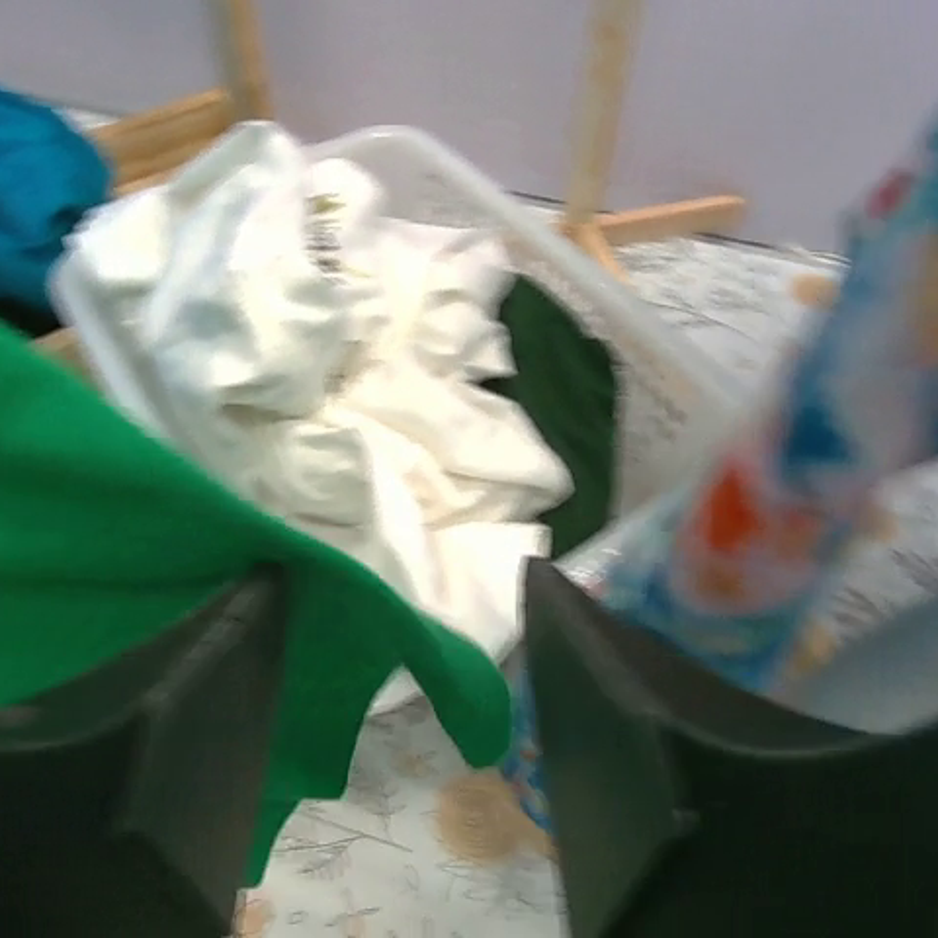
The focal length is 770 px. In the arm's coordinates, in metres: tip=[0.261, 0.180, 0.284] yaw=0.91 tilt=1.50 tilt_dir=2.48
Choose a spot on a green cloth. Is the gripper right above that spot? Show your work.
Green cloth: pixel (563, 385)
Going straight down, the gripper lands at: (433, 848)
Error right in the image ≈ 0.076 m
Error up in the image ≈ 0.217 m
Image right, in the arm's axes = (cos(yaw), sin(yaw)) = (cos(0.91), sin(0.91)) = (0.614, 0.790)
Image up, in the arm's axes = (-sin(yaw), cos(yaw)) = (-0.790, 0.614)
Move = error right × image right + error up × image up = 0.076 × (0.614, 0.790) + 0.217 × (-0.790, 0.614) = (-0.125, 0.193) m
Target = tip + move = (0.261, 0.180) + (-0.125, 0.193) = (0.136, 0.373) m
Length of the move = √((-0.125)² + 0.193²) = 0.230 m
Lined up (within 0.02 m)? 0.230 ≥ 0.02, so no
